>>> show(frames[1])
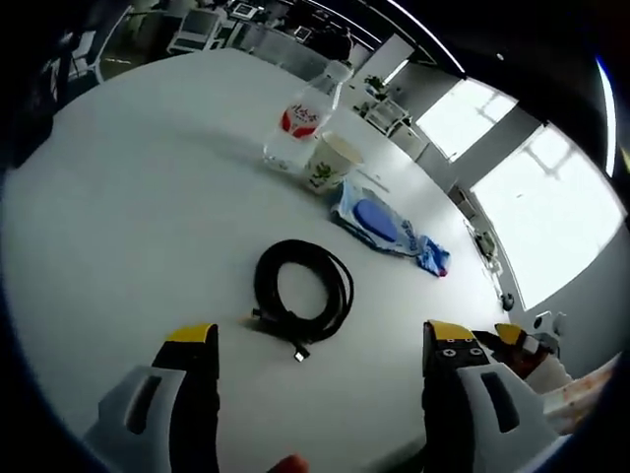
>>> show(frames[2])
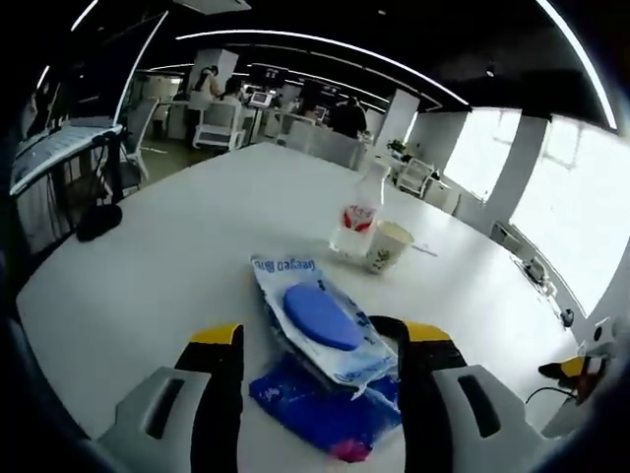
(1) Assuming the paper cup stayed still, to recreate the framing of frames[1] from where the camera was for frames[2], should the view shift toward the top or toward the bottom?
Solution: toward the bottom
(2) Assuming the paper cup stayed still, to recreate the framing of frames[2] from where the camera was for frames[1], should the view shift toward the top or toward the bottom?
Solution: toward the top
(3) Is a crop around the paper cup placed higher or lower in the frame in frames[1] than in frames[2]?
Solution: higher
